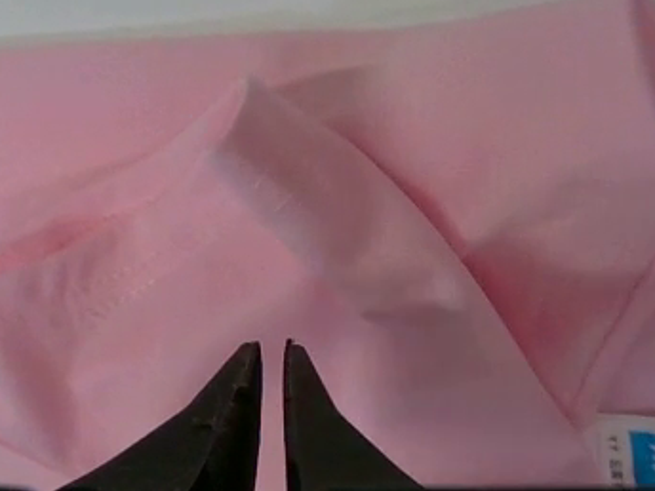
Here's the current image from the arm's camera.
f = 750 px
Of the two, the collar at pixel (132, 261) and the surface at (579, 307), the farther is the collar at pixel (132, 261).
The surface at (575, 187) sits 15.1 cm from the camera.
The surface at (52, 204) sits 21.4 cm from the camera.
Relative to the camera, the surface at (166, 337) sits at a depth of 19.3 cm.
